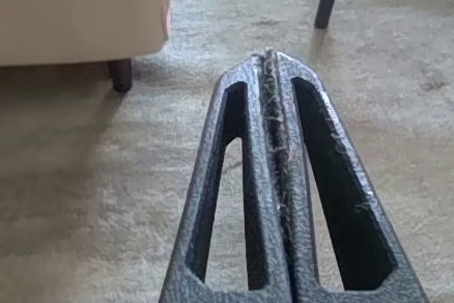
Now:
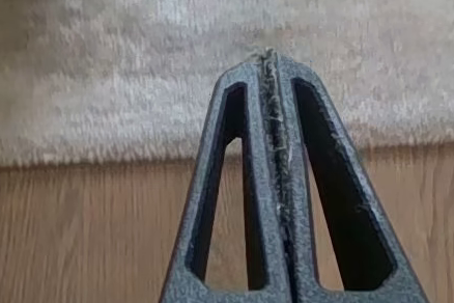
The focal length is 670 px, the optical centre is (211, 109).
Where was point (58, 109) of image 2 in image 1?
[95, 287]
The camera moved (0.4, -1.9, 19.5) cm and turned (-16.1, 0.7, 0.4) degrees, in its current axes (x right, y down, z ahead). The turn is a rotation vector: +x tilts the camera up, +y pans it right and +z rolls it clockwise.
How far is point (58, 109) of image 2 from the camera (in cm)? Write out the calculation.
In image 1: (95, 287)
Lens distortion: small
Corrected for the turn = (95, 287) rotated by (16.1, -0.7, -0.4) degrees = (91, 96)
Shift in x = 91 - 58 = 33 px
Pixels from centre = 91 - 211 = -120 px
Depth = (focal length × move right - pixels from centre × move ahead) / shift = (670 × 0.4 - (-120) × 19.5) / 33 = (268 - (-2340)) / 33 = 2608 / 33 = 79.0 cm
